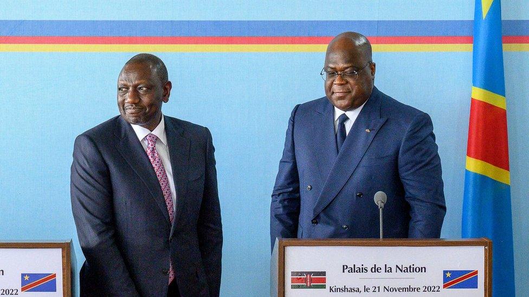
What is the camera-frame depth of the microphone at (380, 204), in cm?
343.3
